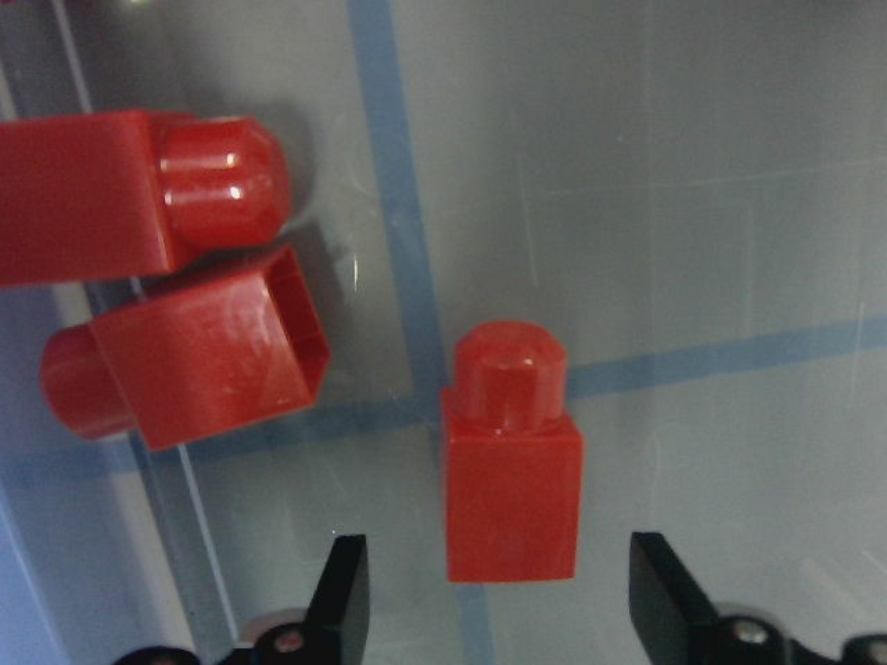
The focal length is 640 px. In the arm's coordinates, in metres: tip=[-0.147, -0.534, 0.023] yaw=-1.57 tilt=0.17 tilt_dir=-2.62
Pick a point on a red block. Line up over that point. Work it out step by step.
Red block: pixel (513, 444)
Going straight down, the gripper lands at: (497, 565)
Gap right in the image ≈ 0.002 m
Gap up in the image ≈ 0.037 m
Image right, in the arm's axes = (cos(yaw), sin(yaw)) = (cos(-1.57), sin(-1.57)) = (0.001, -1.000)
Image up, in the arm's axes = (-sin(yaw), cos(yaw)) = (1.000, 0.001)
Move = gap right × image right + gap up × image up = 0.002 × (0.001, -1.000) + 0.037 × (1.000, 0.001) = (0.037, -0.002) m
New position = tip + move = (-0.147, -0.534) + (0.037, -0.002) = (-0.110, -0.536) m
Length of the move = √(0.037² + (-0.002)²) = 0.037 m
Lined up before the move (within 0.02 m)? 0.037 ≥ 0.02, so no
